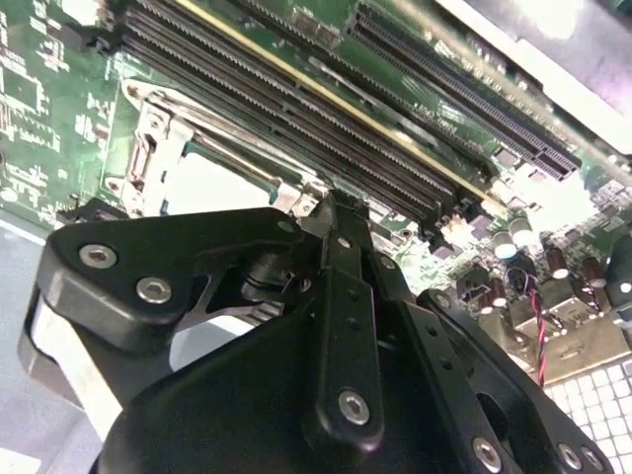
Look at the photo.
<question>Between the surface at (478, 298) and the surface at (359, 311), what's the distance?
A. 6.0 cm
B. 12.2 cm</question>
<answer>B.</answer>
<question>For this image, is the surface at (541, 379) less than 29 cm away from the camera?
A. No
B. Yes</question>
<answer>B.</answer>
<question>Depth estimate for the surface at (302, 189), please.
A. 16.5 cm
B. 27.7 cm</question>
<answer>A.</answer>
